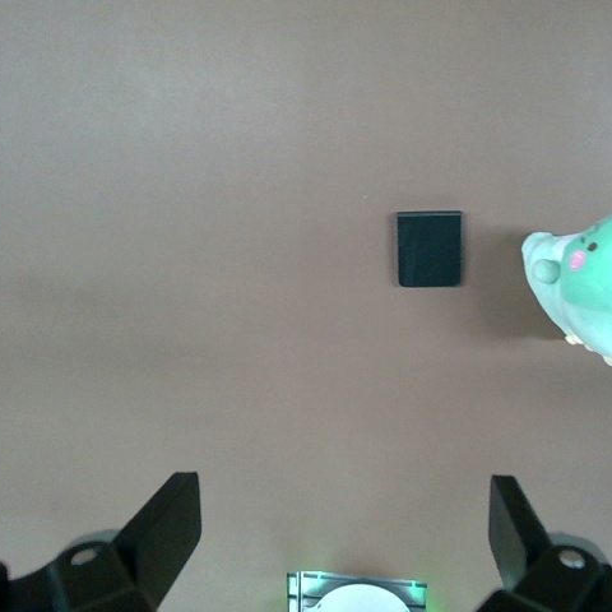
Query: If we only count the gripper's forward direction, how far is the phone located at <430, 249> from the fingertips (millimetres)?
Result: Estimated 410mm.
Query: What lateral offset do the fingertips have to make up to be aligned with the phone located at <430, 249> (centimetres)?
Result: Close to 7.0cm to the right.
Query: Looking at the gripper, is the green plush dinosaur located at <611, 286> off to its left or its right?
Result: Right, judging by the image.
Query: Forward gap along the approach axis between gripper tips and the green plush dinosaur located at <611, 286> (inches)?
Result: 9.0in.
